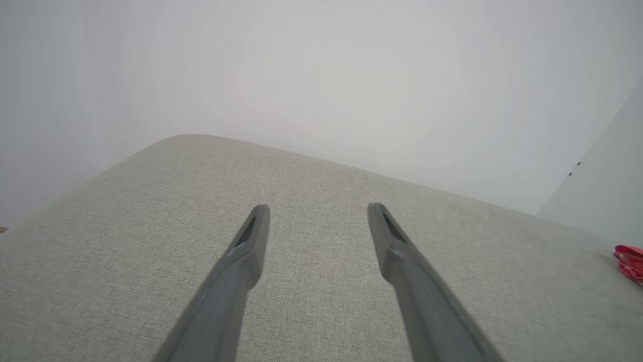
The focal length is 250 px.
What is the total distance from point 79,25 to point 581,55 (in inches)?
46.10

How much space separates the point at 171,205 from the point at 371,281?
0.251 meters

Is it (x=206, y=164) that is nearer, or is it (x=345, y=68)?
(x=206, y=164)

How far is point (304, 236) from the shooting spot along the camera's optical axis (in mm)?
288

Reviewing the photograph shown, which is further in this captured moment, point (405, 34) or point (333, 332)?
point (405, 34)

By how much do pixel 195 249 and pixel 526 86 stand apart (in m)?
0.783

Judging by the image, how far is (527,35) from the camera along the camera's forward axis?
20.89 inches

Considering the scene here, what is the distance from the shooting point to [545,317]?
250mm

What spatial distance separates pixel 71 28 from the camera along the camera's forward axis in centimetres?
51.5

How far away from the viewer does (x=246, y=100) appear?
0.614 metres

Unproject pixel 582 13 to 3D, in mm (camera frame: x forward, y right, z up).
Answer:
(499, 575, 355)

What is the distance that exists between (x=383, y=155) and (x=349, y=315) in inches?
20.39

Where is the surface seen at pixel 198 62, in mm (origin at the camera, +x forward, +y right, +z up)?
(567, -290, 263)

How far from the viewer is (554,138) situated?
0.669m

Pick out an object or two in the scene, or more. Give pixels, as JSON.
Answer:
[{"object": "garment", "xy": [628, 259]}]

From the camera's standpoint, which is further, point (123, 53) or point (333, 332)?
point (123, 53)

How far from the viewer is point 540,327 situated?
24.1 centimetres

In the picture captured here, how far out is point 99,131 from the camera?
0.652m
